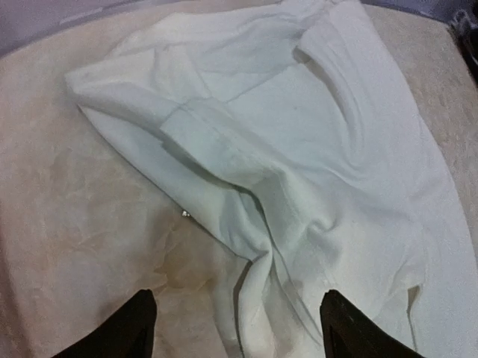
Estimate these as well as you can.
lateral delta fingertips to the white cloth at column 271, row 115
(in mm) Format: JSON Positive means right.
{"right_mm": 23}
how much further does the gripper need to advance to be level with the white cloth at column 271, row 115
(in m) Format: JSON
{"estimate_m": 0.110}
